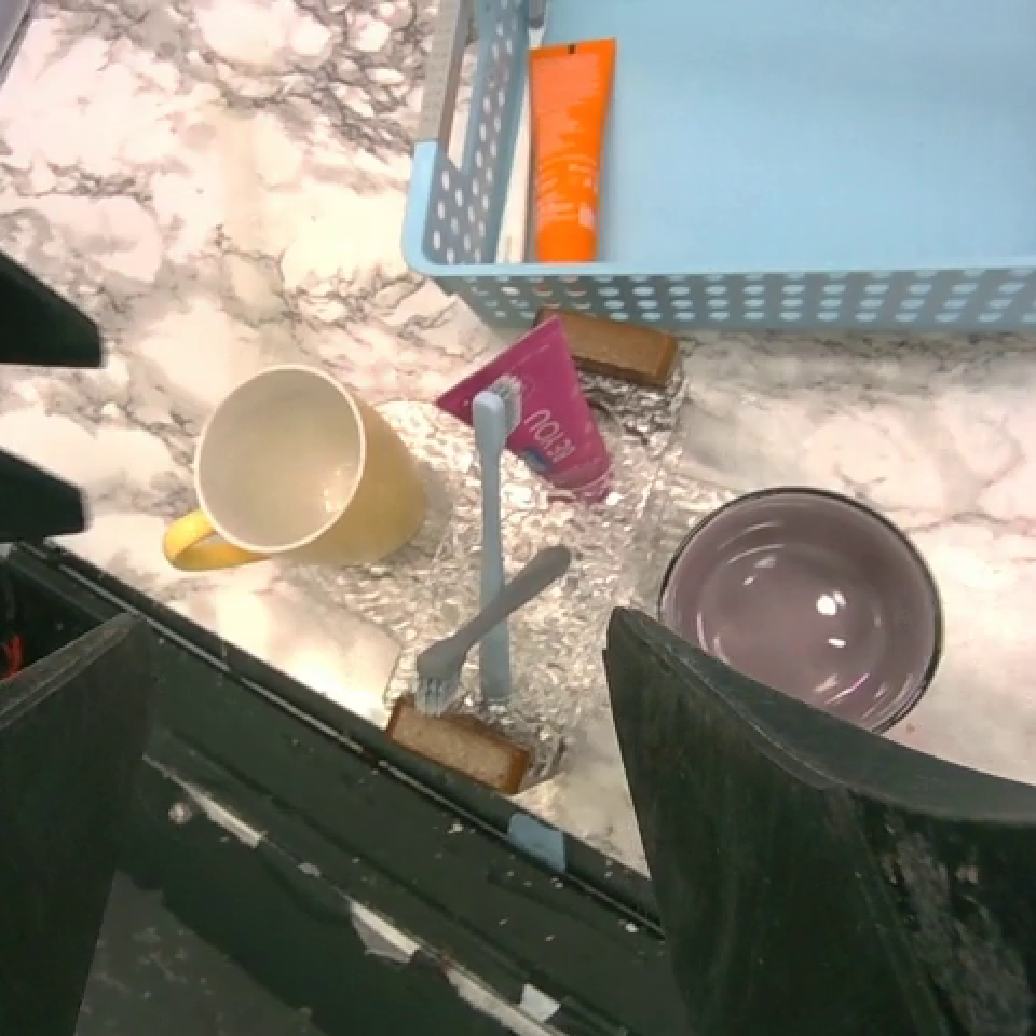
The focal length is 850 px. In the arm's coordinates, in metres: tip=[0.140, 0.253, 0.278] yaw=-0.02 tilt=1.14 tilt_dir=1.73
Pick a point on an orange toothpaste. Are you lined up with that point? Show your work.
Orange toothpaste: pixel (570, 74)
Spot straight below the gripper: (614, 689)
Error right in the image ~ 0.005 m (as if seen from straight overhead; perspective puts the point's pixel left of the landing spot)
Error up in the image ~ 0.311 m
Image right, in the arm's axes = (cos(yaw), sin(yaw)) = (cos(-0.02), sin(-0.02)) = (1.000, -0.020)
Image up, in the arm's axes = (-sin(yaw), cos(yaw)) = (0.020, 1.000)
Move = error right * image right + error up * image up = 0.005 * (1.000, -0.020) + 0.311 * (0.020, 1.000) = (0.011, 0.311) m
Goal = tip + move = (0.140, 0.253) + (0.011, 0.311) = (0.151, 0.564) m
Distance to move = sqrt(0.011**2 + 0.311**2) = 0.311 m
Lined up (within 0.02 m)? 0.311 >= 0.02, so no
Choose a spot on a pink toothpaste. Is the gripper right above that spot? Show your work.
Pink toothpaste: pixel (557, 437)
Spot straight below the gripper: (614, 689)
Error right in the image ~ 0.002 m
Error up in the image ~ 0.087 m
Image right, in the arm's axes = (cos(yaw), sin(yaw)) = (cos(-0.02), sin(-0.02)) = (1.000, -0.020)
Image up, in the arm's axes = (-sin(yaw), cos(yaw)) = (0.020, 1.000)
Move = error right * image right + error up * image up = 0.002 * (1.000, -0.020) + 0.087 * (0.020, 1.000) = (0.004, 0.087) m
Goal = tip + move = (0.140, 0.253) + (0.004, 0.087) = (0.144, 0.340) m
Distance to move = sqrt(0.004**2 + 0.087**2) = 0.087 m
Lined up (within 0.02 m)? 0.087 >= 0.02, so no
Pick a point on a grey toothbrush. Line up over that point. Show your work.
Grey toothbrush: pixel (441, 659)
Spot straight below the gripper: (614, 689)
Error right in the image ~ -0.047 m
Error up in the image ~ 0.009 m
Image right, in the arm's axes = (cos(yaw), sin(yaw)) = (cos(-0.02), sin(-0.02)) = (1.000, -0.020)
Image up, in the arm's axes = (-sin(yaw), cos(yaw)) = (0.020, 1.000)
Move = error right * image right + error up * image up = -0.047 * (1.000, -0.020) + 0.009 * (0.020, 1.000) = (-0.047, 0.010) m
Goal = tip + move = (0.140, 0.253) + (-0.047, 0.010) = (0.093, 0.263) m
Distance to move = sqrt((-0.047)**2 + 0.010**2) = 0.048 m
Lined up to begin with (within 0.02 m)? 0.048 >= 0.02, so no
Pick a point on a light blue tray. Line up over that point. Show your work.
Light blue tray: pixel (825, 162)
Spot straight below the gripper: (614, 689)
Error right in the image ~ 0.117 m
Error up in the image ~ 0.237 m
Image right, in the arm's axes = (cos(yaw), sin(yaw)) = (cos(-0.02), sin(-0.02)) = (1.000, -0.020)
Image up, in the arm's axes = (-sin(yaw), cos(yaw)) = (0.020, 1.000)
Move = error right * image right + error up * image up = 0.117 * (1.000, -0.020) + 0.237 * (0.020, 1.000) = (0.122, 0.235) m
Goal = tip + move = (0.140, 0.253) + (0.122, 0.235) = (0.262, 0.488) m
Distance to move = sqrt(0.122**2 + 0.235**2) = 0.265 m
Lined up to begin with (within 0.02 m)? 0.265 >= 0.02, so no
